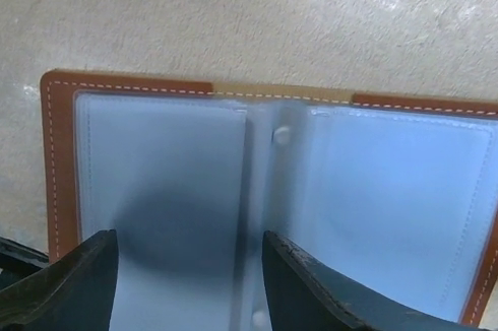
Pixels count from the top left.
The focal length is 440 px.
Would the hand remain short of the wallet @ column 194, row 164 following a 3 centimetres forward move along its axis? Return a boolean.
false

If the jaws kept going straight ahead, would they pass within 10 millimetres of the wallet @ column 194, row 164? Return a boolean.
false

